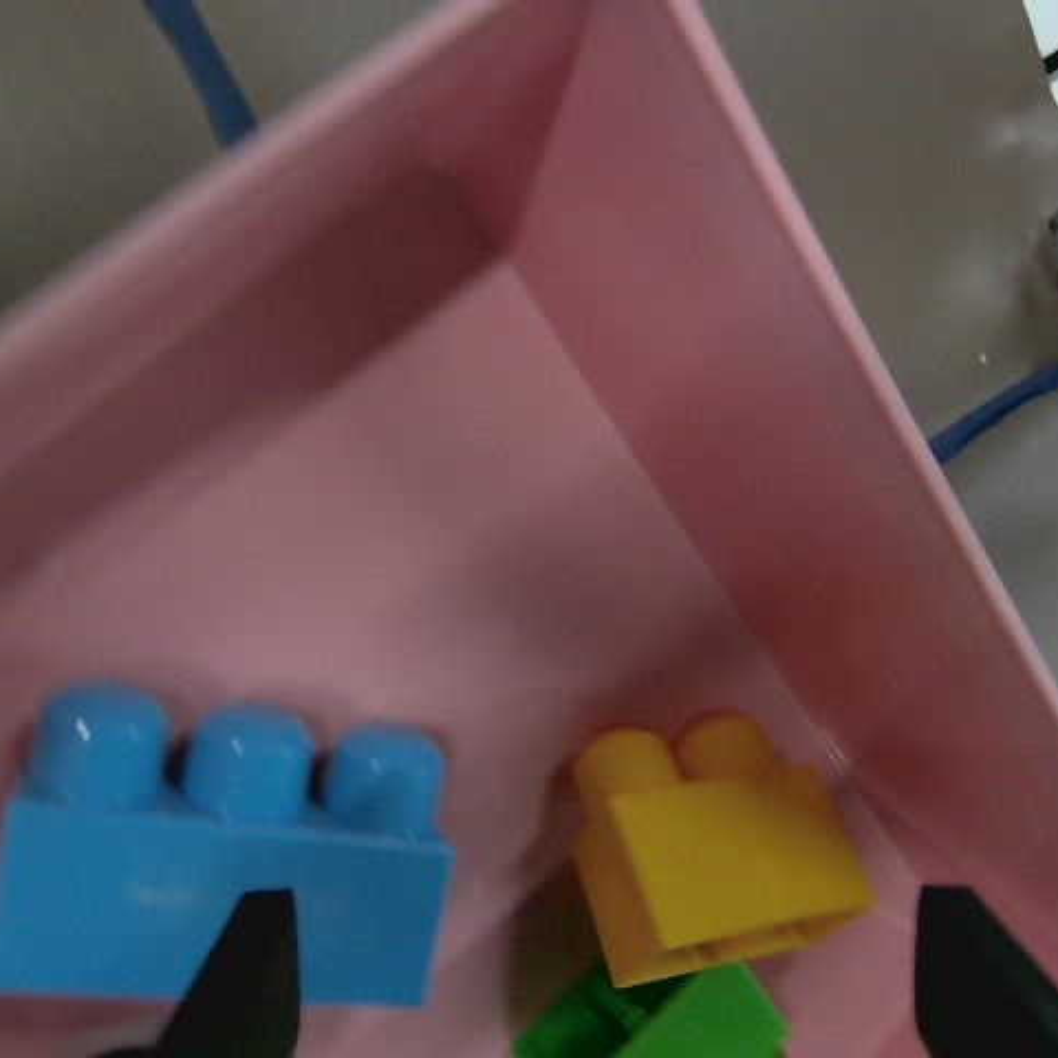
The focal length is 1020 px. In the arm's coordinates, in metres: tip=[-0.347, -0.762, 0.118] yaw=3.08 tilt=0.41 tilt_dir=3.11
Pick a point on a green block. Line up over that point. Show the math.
Green block: at (715, 1012)
Spot straight below the gripper: (423, 731)
Error right in the picture ≈ 0.074 m
Error up in the picture ≈ -0.084 m
Picture right, in the arm's axes = (cos(yaw), sin(yaw)) = (cos(3.08), sin(3.08)) = (-0.998, 0.062)
Picture up, in the arm's axes = (-sin(yaw), cos(yaw)) = (-0.062, -0.998)
Move = error right * picture right + error up * picture up = 0.074 * (-0.998, 0.062) + (-0.084) * (-0.062, -0.998) = (-0.069, 0.088) m
Goal = tip + move = (-0.347, -0.762) + (-0.069, 0.088) = (-0.416, -0.674) m
Length of the move = sqrt((-0.069)^2 + 0.088^2) = 0.112 m
Lined up to begin with (within 0.02 m)? 0.112 >= 0.02, so no
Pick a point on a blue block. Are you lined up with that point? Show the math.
Blue block: at (122, 871)
Spot straight below the gripper: (423, 731)
Error right in the picture ≈ -0.070 m
Error up in the picture ≈ -0.017 m
Picture right, in the arm's axes = (cos(yaw), sin(yaw)) = (cos(3.08), sin(3.08)) = (-0.998, 0.062)
Picture up, in the arm's axes = (-sin(yaw), cos(yaw)) = (-0.062, -0.998)
Move = error right * picture right + error up * picture up = -0.070 * (-0.998, 0.062) + (-0.017) * (-0.062, -0.998) = (0.071, 0.013) m
Goal = tip + move = (-0.347, -0.762) + (0.071, 0.013) = (-0.276, -0.749) m
Length of the move = sqrt(0.071^2 + 0.013^2) = 0.072 m
Lined up (within 0.02 m)? 0.072 >= 0.02, so no
